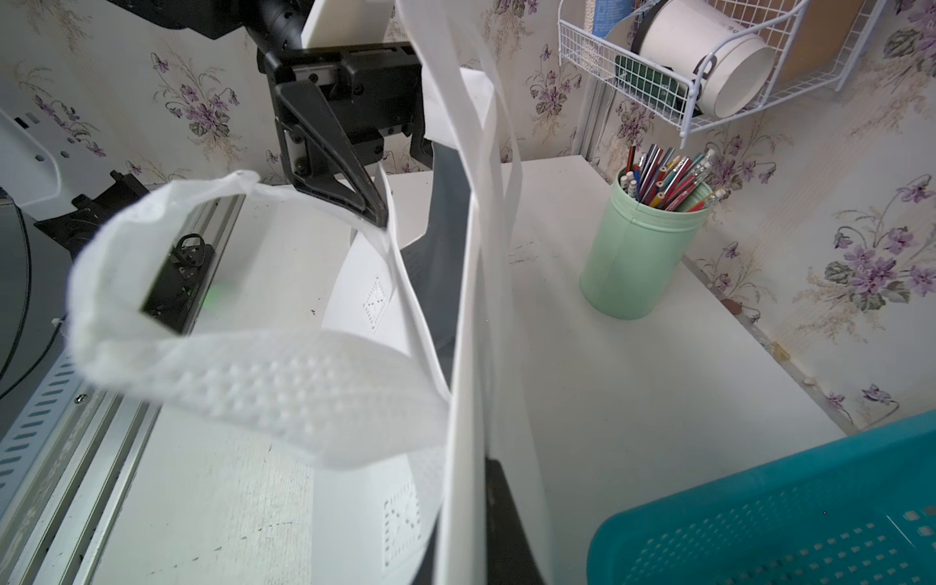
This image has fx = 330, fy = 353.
Would the gripper still be short of the pencil cup at pixel (645, 236) after advancing 13 cm in the direction it points? Yep
How far laterally do the gripper fingers have to travel to be aligned with the pencil cup at pixel (645, 236)? 18.5 cm to the right, more or less.
How far in front of the tool tip does the teal basket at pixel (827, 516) sit along the gripper's pointing direction, ignoring sideways offset? 11.2 cm along the approach axis.
If the end effector should aim straight at the teal basket, what in-plane move is needed? 30.8 cm to the right and 20.4 cm down.
